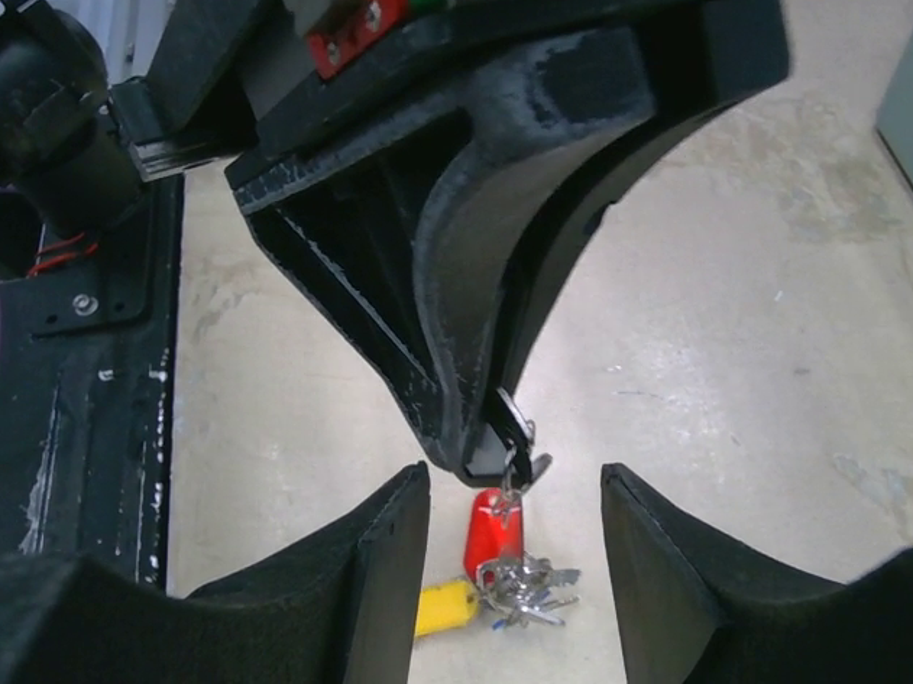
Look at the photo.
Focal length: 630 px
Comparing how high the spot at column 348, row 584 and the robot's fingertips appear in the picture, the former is lower.
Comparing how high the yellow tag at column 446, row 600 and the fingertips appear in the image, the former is lower.
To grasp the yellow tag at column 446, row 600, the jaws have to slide left.
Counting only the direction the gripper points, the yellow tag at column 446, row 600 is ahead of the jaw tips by 3.8 cm.
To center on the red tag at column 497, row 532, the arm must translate left.
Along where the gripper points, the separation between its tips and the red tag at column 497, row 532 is 6.8 cm.
